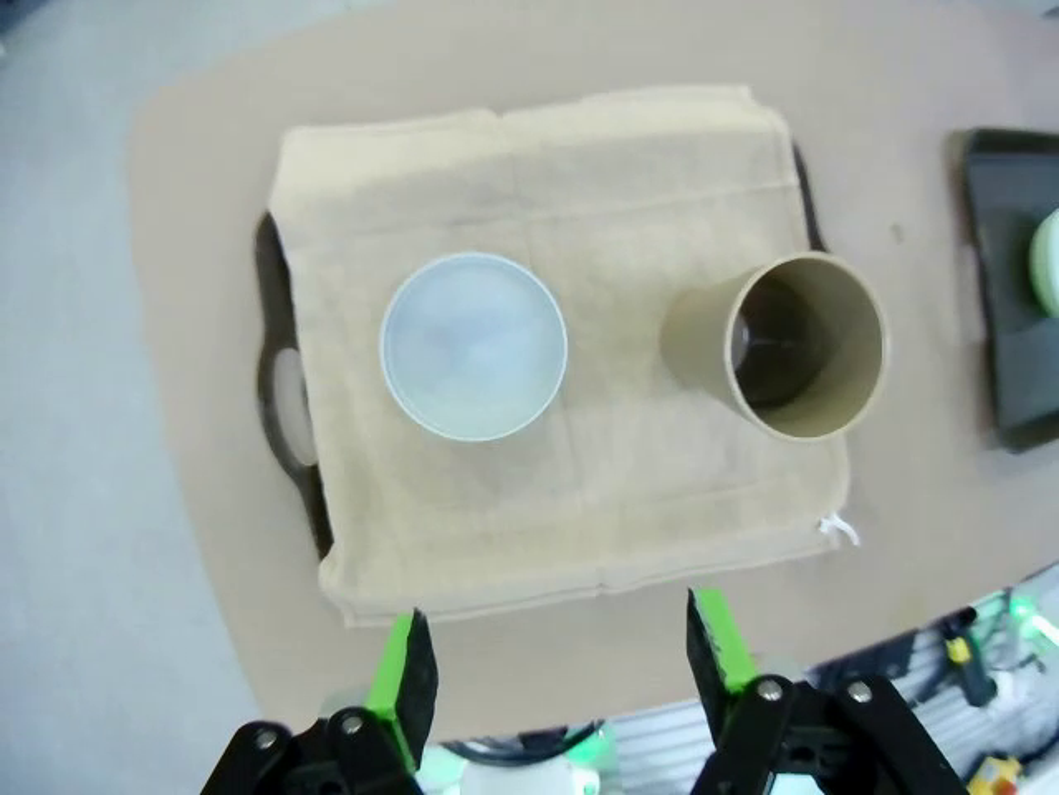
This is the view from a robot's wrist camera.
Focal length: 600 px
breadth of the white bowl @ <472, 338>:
0.122 metres
